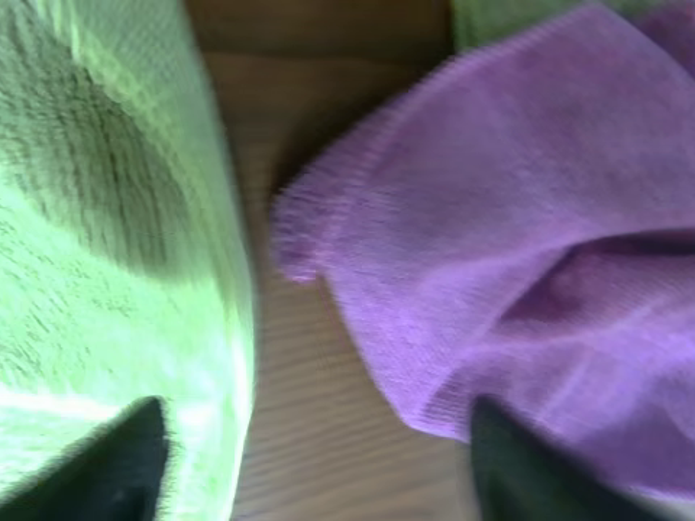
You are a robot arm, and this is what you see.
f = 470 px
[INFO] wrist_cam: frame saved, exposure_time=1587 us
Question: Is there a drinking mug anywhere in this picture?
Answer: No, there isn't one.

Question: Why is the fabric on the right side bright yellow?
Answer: It isn't yellow; it's purple.

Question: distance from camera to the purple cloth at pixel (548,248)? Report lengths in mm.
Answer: 165

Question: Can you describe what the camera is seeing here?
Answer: Soft, crumpled fabrics lie on a brown, wood-like surface, with a light green one on the left and a purple one on the right. A bit of green fabric also shows at the top right. Two blurry dark gripper fingertips poke in at the bottom.

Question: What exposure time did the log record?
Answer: 1587 us

